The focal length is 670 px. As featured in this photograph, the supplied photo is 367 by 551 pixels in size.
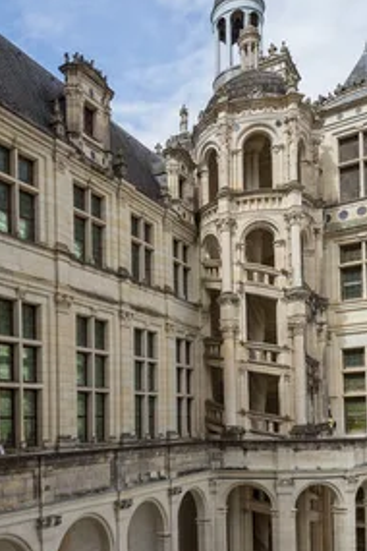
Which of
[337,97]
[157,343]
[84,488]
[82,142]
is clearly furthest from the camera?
[337,97]

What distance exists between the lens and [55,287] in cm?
1581

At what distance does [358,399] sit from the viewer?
79.2 ft

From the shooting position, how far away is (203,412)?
75.3ft

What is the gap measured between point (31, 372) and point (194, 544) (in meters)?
10.8

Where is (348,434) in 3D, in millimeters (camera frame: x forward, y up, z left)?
(24032, -5396, -5575)

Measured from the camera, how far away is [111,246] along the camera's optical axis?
18449 millimetres

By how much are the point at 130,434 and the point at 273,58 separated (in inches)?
530

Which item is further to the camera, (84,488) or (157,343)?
(157,343)

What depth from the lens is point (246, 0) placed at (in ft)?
89.3

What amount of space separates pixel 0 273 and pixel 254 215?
10.2m

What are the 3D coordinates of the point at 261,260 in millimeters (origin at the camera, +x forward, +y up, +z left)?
(24467, 583, -2742)

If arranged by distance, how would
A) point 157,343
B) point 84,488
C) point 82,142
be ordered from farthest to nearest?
point 157,343 → point 82,142 → point 84,488

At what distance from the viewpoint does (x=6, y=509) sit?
472 inches

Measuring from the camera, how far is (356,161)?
24423mm

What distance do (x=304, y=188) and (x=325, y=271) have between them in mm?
3813

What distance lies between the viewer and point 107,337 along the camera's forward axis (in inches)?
717

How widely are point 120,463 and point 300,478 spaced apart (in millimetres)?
6838

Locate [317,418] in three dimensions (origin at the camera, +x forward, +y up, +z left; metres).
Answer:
(23.15, -4.72, -4.38)

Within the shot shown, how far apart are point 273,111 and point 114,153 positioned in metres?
5.36

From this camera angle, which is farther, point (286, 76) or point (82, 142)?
point (286, 76)

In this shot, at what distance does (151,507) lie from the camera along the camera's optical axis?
19.4 metres

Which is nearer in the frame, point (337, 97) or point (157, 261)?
point (157, 261)
